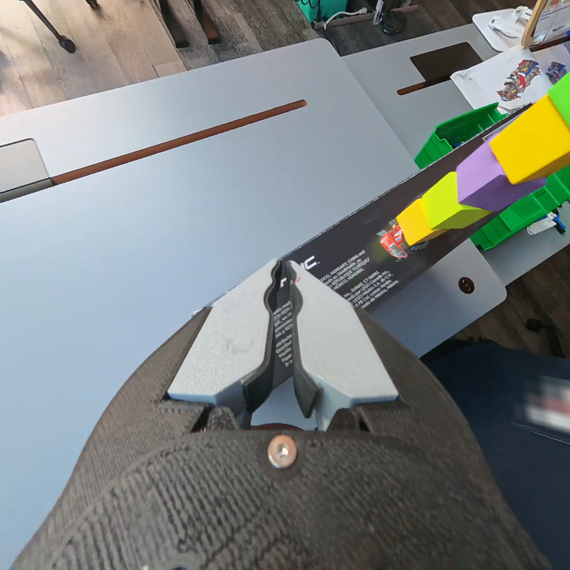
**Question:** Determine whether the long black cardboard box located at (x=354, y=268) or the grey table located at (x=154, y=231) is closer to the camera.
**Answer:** The long black cardboard box.

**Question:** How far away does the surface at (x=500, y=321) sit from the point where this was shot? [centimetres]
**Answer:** Around 134.0 centimetres.

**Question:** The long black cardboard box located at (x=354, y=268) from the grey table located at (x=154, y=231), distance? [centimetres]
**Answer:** Around 39.3 centimetres.

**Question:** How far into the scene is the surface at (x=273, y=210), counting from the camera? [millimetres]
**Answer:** Around 472 millimetres.

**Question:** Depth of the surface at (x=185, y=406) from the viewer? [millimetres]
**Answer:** Around 62 millimetres.

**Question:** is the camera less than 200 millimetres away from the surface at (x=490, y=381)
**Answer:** No.

